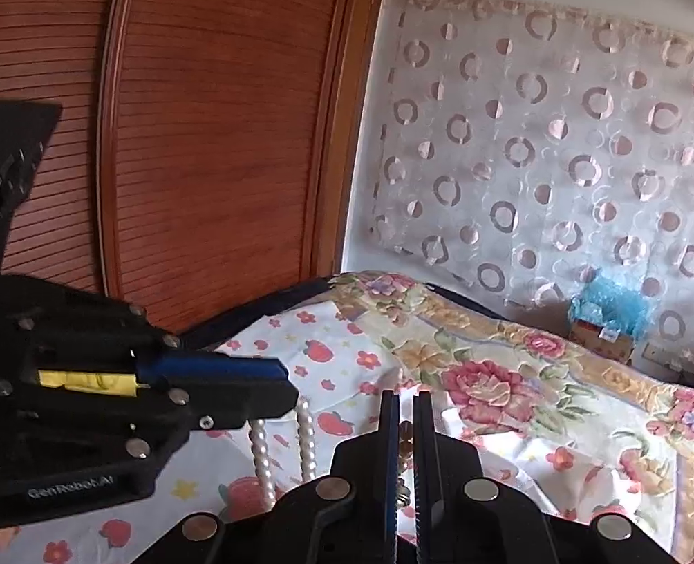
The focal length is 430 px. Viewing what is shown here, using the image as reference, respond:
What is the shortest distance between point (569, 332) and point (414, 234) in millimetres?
972

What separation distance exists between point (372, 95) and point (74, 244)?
5.913 ft

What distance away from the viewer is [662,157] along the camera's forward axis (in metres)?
1.401

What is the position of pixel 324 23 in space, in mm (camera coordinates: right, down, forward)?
(-92, -774, 1114)

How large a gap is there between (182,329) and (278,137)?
593mm

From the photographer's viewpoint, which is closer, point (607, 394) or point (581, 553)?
point (581, 553)

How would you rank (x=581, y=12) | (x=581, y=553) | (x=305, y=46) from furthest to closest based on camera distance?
(x=581, y=12), (x=305, y=46), (x=581, y=553)

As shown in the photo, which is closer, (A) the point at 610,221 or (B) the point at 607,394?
(B) the point at 607,394

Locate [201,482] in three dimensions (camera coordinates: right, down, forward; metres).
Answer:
(-0.166, 0.214, 0.411)

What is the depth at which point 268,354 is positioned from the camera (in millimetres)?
993

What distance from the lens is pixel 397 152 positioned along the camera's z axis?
2.181 m

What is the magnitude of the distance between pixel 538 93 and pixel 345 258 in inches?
56.60

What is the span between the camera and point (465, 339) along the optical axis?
4.178 ft

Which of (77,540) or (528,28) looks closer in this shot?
(77,540)

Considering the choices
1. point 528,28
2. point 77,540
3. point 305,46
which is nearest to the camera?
point 77,540

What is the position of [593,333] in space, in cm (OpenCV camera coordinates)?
(103.4, 21.3, 157.3)

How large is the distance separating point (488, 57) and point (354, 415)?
1.728m

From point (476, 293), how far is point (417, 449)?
2124 mm

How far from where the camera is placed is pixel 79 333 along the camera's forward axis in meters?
0.139

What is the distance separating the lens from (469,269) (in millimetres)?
2118

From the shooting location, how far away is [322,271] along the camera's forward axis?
1587mm

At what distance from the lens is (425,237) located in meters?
2.221

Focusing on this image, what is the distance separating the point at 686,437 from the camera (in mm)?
832
